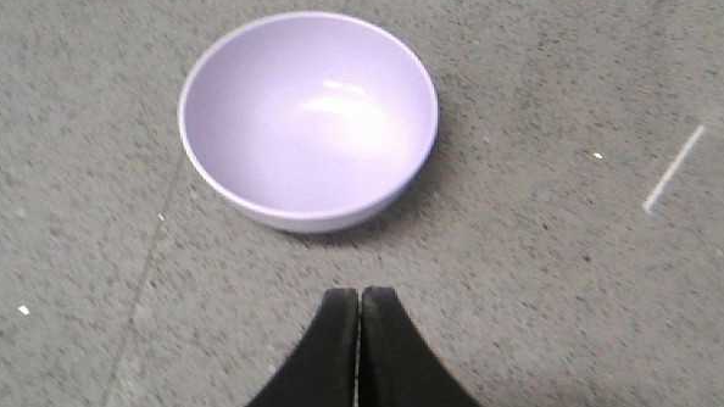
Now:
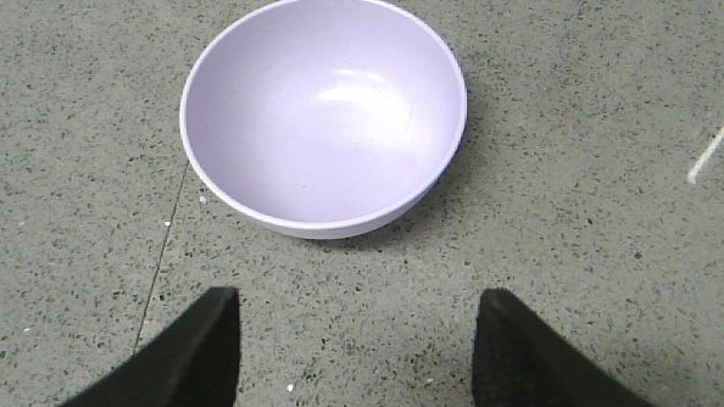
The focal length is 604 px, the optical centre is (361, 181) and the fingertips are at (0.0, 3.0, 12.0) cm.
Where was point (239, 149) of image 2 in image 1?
[231, 148]
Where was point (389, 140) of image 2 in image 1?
[367, 149]
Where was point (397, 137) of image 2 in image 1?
[374, 145]
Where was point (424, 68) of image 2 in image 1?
[401, 86]
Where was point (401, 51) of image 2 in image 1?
[381, 68]
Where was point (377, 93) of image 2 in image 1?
[358, 105]
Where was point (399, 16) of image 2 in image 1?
[380, 37]
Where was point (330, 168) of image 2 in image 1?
[314, 171]
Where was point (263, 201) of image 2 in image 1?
[254, 194]
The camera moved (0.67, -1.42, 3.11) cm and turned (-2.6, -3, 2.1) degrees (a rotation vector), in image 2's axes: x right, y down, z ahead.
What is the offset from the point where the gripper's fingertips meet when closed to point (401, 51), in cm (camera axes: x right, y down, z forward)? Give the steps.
In image 1: (381, 68)
Lens distortion: small, but the point shifts too little to triangulate reliably
Estimated depth ~ 31.9 cm
Right of the camera = (x - centre x) * depth / focal length = (401 - 361) * 31.9 / 604 = 2.1 cm
Down from the camera = (y - centre y) * depth / focal length = (51 - 181) * 31.9 / 604 = -6.9 cm
From the fingertips = (right, down, depth) - fingertips = (2.1, -6.9, 31.9) - (0.0, 3.0, 12.0) = (2.1, -9.9, 19.9) cm
If I closed now, would that point be between the fingertips? no
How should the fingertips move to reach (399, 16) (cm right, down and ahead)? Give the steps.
In image 1: (380, 37)
Lens distortion: small
Without the rotation = (380, 37) rotated by (2.6, 3, -2.1) degrees = (406, 6)
Parallax in y = 6 - 16 = -10 px
Pixels from centre = 6 - 181 = -175 px
Depth = (focal length * move down - pixels from centre * move ahead) / parallax = (604 * (-1.42) - (-175) * 3.11) / (-10) = (-857.68 - (-544.25)) / (-10) = -313.43 / (-10) = 31.3 cm
Right of the camera = (x - centre x) * depth / focal length = (399 - 361) * 31.3 / 604 = 2.0 cm
Down from the camera = (y - centre y) * depth / focal length = (16 - 181) * 31.3 / 604 = -8.6 cm
From the fingertips = (right, down, depth) - fingertips = (2.0, -8.6, 31.3) - (0.0, 3.0, 12.0) = (2.0, -11.6, 19.3) cm
If I closed now, would that point be between the fingertips? no
